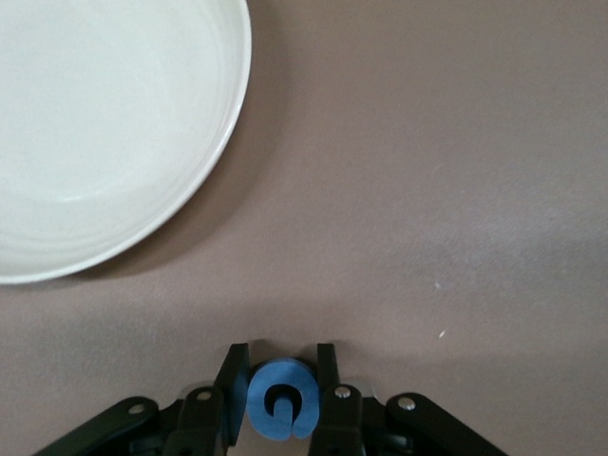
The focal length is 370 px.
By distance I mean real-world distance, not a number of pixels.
Straight-line distance, the spot at pixel 488,103 to the spot at pixel 72,259? A rough figure will do. Tell me briefly.
Answer:
Close to 8 inches.
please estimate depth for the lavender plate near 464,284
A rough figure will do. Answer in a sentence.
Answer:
This image doesn't seem to have a lavender plate in it.
Is there a cream plate in this image? Return a boolean.
Answer:
True
Determine the distance from the spot at pixel 539,26 to the spot at pixel 459,346. A rough figure will do. Tell me briefly.
Answer:
~6 inches
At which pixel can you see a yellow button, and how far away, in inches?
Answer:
I can't see the yellow button here.
